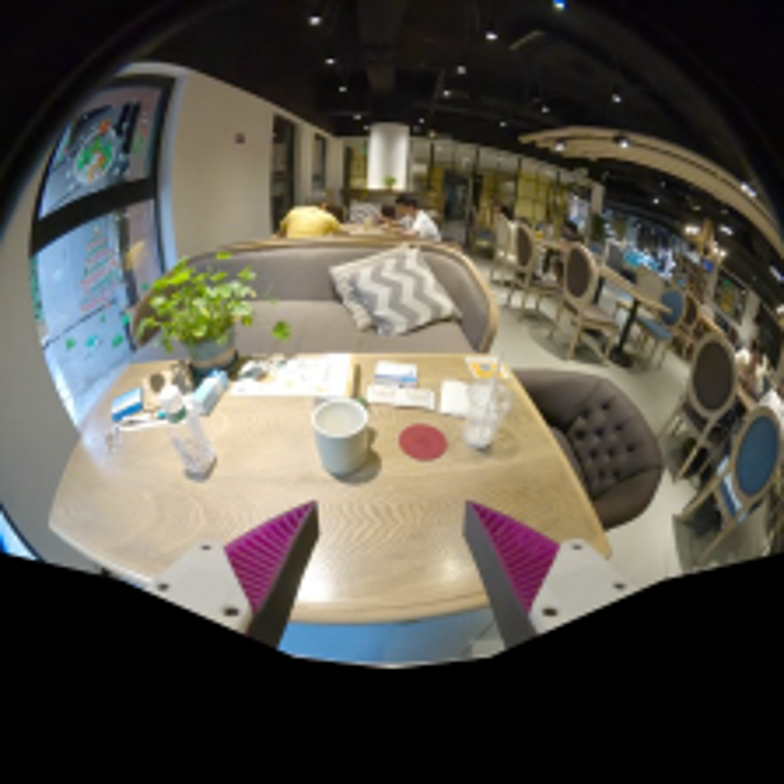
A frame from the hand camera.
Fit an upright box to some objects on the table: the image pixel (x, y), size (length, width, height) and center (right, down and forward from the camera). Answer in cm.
- white mug: [337, 425], [8.9, 8.5, 9.7], [-8.4, 7.6, 48.9] cm

